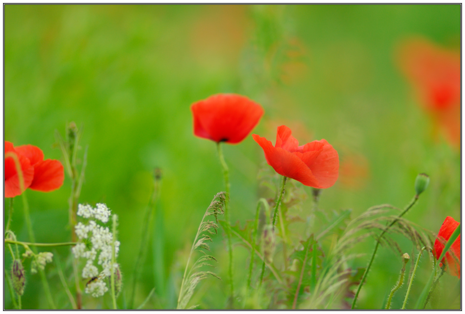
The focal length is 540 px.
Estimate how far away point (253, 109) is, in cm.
49.4
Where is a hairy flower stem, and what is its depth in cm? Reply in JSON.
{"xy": [75, 186], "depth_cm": 49.9}
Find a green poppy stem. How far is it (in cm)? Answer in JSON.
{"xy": [228, 221], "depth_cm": 49.7}
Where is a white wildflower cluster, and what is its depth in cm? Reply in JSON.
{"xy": [95, 247], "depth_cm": 45.0}
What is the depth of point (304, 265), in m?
0.494
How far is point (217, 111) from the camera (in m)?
0.494
